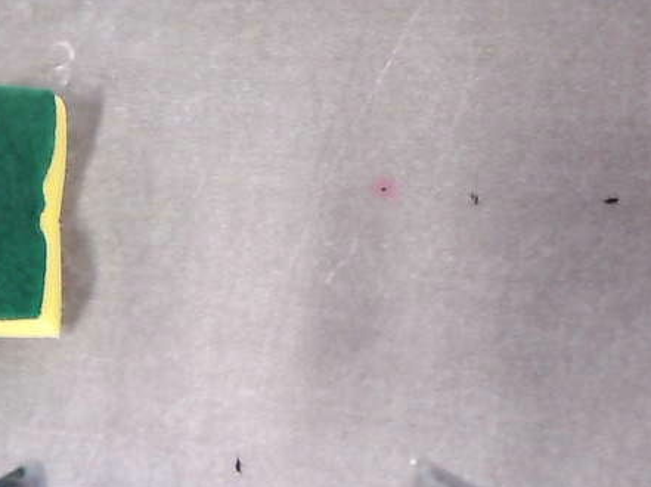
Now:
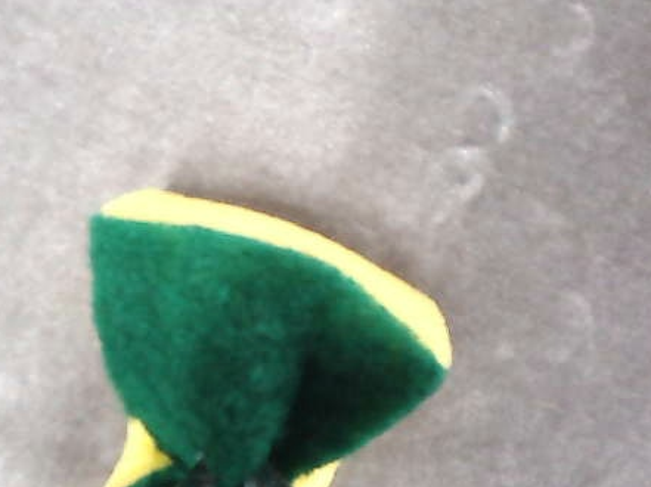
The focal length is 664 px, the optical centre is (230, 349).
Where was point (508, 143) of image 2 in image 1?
[75, 59]
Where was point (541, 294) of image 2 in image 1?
[106, 112]
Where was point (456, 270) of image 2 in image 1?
[69, 114]
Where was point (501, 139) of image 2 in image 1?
[71, 58]
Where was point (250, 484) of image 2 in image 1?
on the gripper
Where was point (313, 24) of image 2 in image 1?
out of view
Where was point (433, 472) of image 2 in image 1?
[85, 201]
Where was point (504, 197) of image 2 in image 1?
[79, 79]
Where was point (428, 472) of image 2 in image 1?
[83, 201]
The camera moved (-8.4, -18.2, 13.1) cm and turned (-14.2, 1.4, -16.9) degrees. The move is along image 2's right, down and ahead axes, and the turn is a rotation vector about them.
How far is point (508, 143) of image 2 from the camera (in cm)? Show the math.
Match in image 1: (75, 59)
Lens distortion: small
Without the rotation = (75, 59) rotated by (14.2, -1.4, 16.9) degrees = (164, -210)
Shift in y = -210 - 143 = -353 px
Pixels from centre = -210 - 349 = -559 px
Depth = (focal length * move down - pixels from centre * move ahead) / shift = (664 * (-18.2) - (-559) * 13.1) / (-353) = (-12084.8 - (-7322.9)) / (-353) = -4761.9 / (-353) = 13.5 cm
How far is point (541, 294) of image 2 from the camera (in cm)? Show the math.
Match in image 1: (106, 112)
Lens distortion: small
Without the rotation = (106, 112) rotated by (14.2, -1.4, 16.9) degrees = (182, -129)
Shift in y = -129 - 294 = -423 px
Pixels from centre = -129 - 349 = -478 px
Depth = (focal length * move down - pixels from centre * move ahead) / shift = (664 * (-18.2) - (-478) * 13.1) / (-423) = (-12084.8 - (-6261.8)) / (-423) = -5823 / (-423) = 13.8 cm
